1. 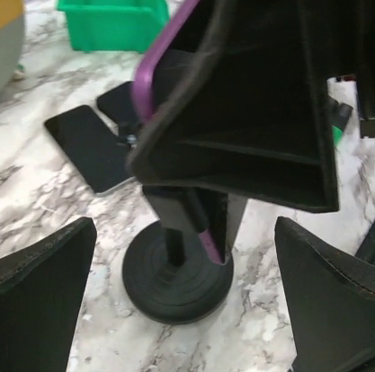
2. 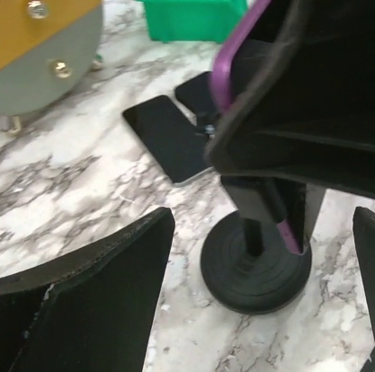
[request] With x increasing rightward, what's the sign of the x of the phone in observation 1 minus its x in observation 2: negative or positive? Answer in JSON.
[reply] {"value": "negative"}
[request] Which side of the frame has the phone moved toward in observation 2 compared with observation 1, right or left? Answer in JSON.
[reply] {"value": "right"}
